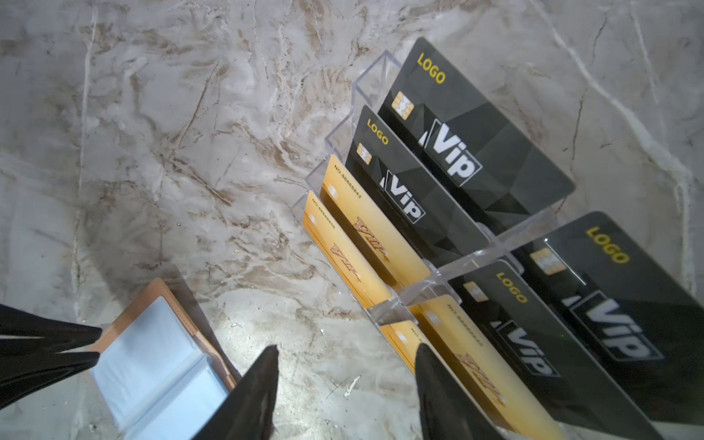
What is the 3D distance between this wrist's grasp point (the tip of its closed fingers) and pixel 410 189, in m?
0.08

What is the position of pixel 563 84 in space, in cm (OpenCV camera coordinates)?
(17.8, -10.3, 20.3)

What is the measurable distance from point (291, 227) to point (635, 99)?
293 millimetres

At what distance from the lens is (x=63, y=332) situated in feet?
0.56

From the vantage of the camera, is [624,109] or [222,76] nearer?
[624,109]

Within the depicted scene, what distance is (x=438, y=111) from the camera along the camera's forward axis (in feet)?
0.37

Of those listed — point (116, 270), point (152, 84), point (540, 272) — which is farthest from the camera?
point (152, 84)

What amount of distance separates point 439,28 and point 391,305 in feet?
0.75

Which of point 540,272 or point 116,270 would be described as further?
point 116,270

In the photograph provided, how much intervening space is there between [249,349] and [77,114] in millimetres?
301

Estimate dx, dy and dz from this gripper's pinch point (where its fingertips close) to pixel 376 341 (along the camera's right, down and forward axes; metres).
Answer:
(0.023, 0.041, 0.102)

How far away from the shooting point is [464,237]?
117mm

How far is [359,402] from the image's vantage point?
0.633 ft

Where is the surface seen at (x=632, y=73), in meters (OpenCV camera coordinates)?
(0.228, -0.108, 0.197)

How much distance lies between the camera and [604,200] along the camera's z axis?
188mm

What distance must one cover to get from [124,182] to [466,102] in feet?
1.02

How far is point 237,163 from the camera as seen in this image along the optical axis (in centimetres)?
23.3

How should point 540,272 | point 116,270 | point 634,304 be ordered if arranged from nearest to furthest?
point 634,304 < point 540,272 < point 116,270

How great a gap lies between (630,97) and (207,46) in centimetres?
38.1

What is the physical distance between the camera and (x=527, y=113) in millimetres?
204

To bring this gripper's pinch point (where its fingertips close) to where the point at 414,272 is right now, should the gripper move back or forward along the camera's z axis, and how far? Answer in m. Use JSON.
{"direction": "forward", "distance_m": 0.047}

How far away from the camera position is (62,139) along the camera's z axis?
0.872 ft

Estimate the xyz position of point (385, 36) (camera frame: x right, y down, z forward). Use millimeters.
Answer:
(35, -157, 229)

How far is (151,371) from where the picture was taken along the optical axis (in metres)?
0.21

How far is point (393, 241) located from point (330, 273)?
8.4cm

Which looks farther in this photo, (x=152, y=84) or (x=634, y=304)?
(x=152, y=84)

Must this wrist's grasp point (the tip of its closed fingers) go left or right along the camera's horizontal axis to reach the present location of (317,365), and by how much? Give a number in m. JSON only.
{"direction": "left", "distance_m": 0.025}
